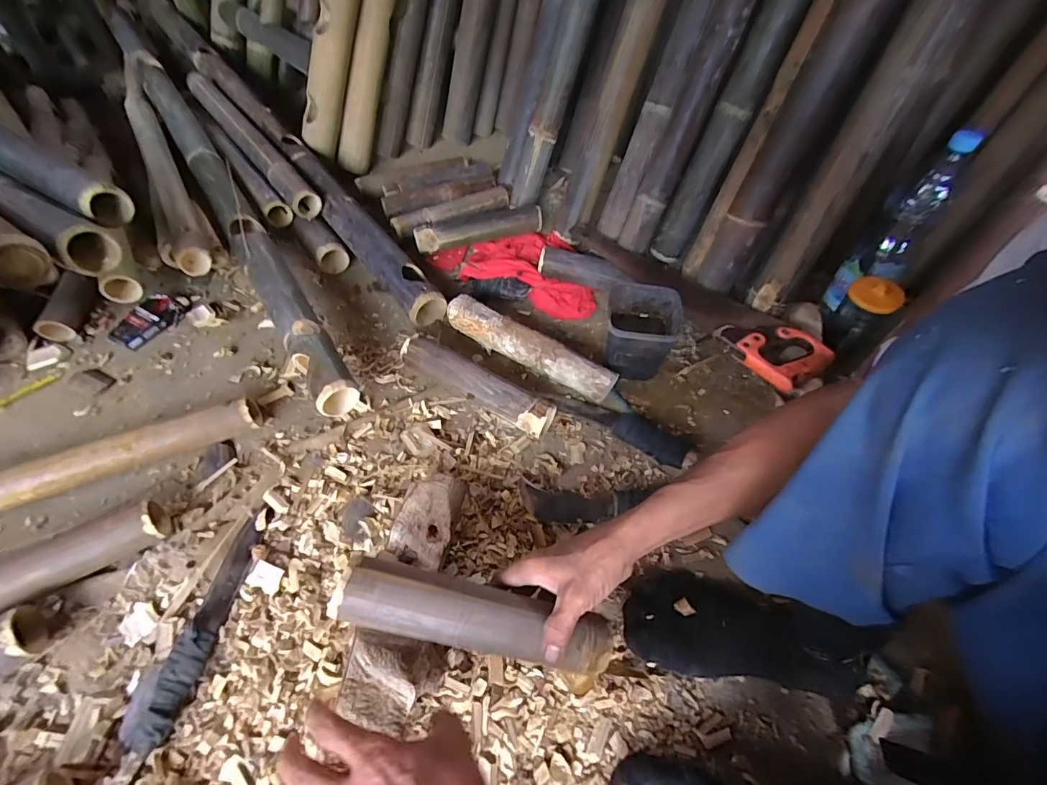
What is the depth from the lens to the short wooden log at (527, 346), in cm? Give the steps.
Edges: (446, 311), (627, 404)
Real size across the view ≈ 34.0 cm
Size in pixels = √((627 − 446)² + (404 − 311)²) = 203 px
Focal length ≈ 440 px
Distance = focal length × real size ÷ size in pixels = 440 × 34.0 ÷ 203 = 73.7 cm
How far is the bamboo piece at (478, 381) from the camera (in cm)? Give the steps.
Edges: (405, 341), (549, 426)
Real size across the view ≈ 26.4 cm
Size in pixels = √((549 − 405)² + (426 − 341)²) = 167 px
Distance = focal length × real size ÷ size in pixels = 440 × 26.4 ÷ 167 = 69.6 cm
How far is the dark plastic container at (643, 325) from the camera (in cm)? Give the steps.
Edges: (642, 283), (642, 380)
Real size across the view ≈ 16.1 cm
Size in pixels = 380 − 283 = 97 px
Distance = focal length × real size ÷ size in pixels = 440 × 16.1 ÷ 97 = 73.0 cm
